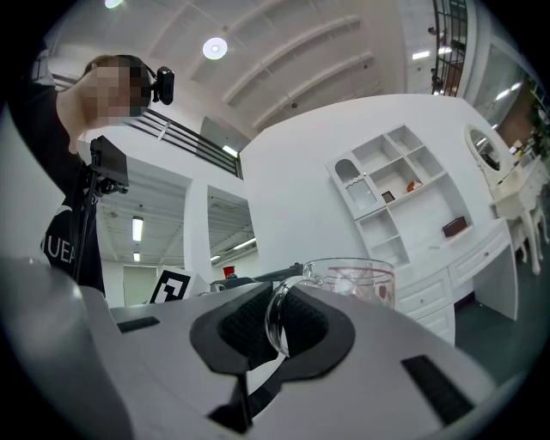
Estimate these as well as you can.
Taking depth into account, the spot at (227, 218) and the spot at (345, 175) are 2.81 metres apart.
The straight-line distance between the spot at (277, 102) and the spot at (333, 223) is 4.33 metres.
The direct distance between the spot at (284, 220) and the spot at (381, 254) works out to 1.20 metres.
